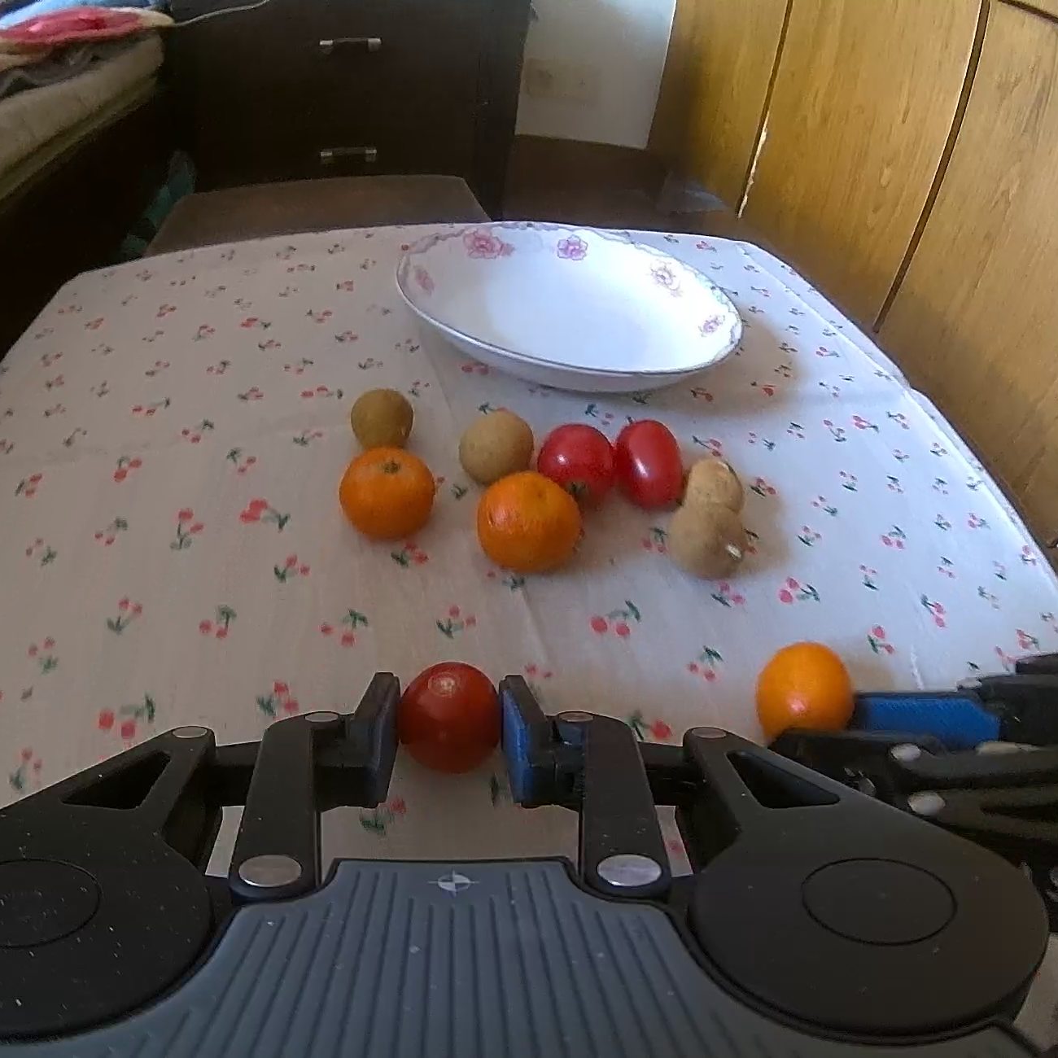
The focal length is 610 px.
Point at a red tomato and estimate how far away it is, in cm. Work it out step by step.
Location: (448, 715)
Endpoints: (449, 662), (449, 773)
Size in the image = 773 - 662 = 111 px
True size: about 2.7 cm
Depth = focal length * true size / size in the image = 610 * 2.7 / 111 = 14.8 cm
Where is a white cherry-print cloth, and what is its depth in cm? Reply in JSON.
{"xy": [129, 488], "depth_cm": 21.8}
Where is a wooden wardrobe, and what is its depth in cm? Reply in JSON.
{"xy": [902, 163], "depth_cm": 54.3}
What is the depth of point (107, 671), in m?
0.17
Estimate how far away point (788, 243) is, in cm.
84.5
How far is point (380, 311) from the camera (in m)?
0.33
